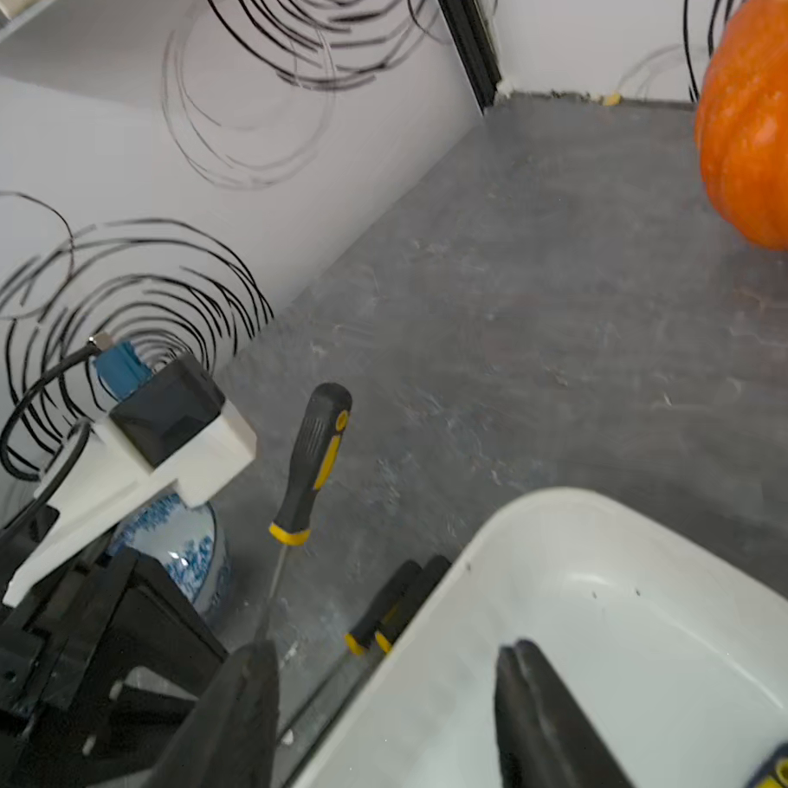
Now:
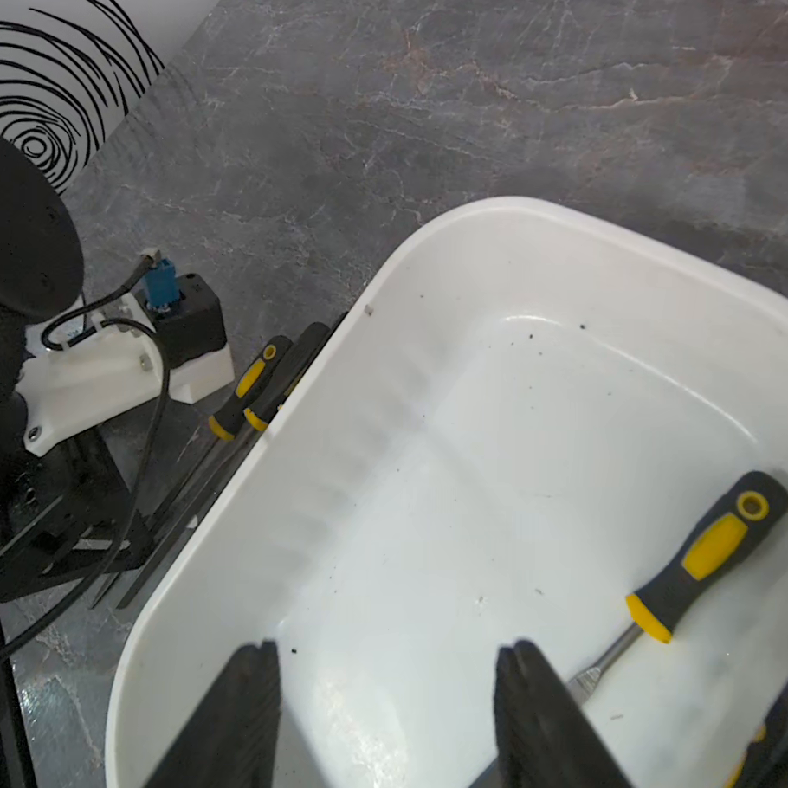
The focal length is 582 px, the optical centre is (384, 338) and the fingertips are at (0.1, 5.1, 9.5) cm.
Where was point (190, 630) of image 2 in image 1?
out of view
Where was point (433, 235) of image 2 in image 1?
[516, 511]
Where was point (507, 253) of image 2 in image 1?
[575, 530]
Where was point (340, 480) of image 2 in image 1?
[435, 712]
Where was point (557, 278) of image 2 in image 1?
[615, 552]
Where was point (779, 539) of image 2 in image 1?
out of view
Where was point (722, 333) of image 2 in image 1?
[750, 621]
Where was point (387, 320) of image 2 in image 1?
[481, 576]
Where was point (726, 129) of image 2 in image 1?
[742, 438]
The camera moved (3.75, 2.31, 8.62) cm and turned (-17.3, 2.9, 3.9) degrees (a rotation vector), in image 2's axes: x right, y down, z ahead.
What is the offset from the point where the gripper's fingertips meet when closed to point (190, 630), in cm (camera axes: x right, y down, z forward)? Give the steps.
Same point in image 1: out of view, so can't triangulate
Depth by eye ≈ 22.9 cm
Right of the camera ≈ -7.6 cm
Down from the camera ≈ 10.7 cm
Offset = (right, down, depth) - fingertips = (-7.6, 10.7, 22.9) - (0.1, 5.1, 9.5) = (-7.7, 5.6, 13.4) cm
Between the fingers? no
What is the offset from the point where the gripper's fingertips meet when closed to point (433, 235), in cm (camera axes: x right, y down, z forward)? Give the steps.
Same point in image 1: (516, 511)
Lens distortion: small, but non-square pixels can throw off triangulation
Depth by eye ≈ 22.4 cm
Right of the camera ≈ 1.9 cm
Down from the camera ≈ -3.7 cm
Offset = (right, down, depth) - fingertips = (1.9, -3.7, 22.4) - (0.1, 5.1, 9.5) = (1.8, -8.8, 12.9) cm
Between the fingers? no
